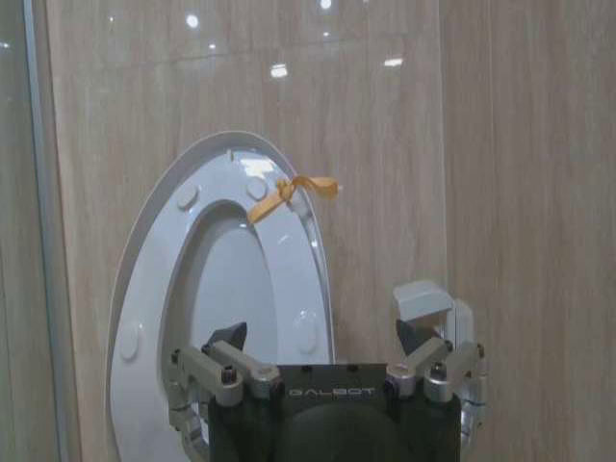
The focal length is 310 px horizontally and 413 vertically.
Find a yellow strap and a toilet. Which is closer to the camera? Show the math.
Yellow strap: at (323, 185), depth: about 50.2 cm
Toilet: at (199, 271), depth: about 56.6 cm
Comparison: 50.2 < 56.6
Closer to the camera: yellow strap
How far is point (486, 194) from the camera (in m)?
0.568
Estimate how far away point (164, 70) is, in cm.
84.9
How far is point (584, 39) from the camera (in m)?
0.350
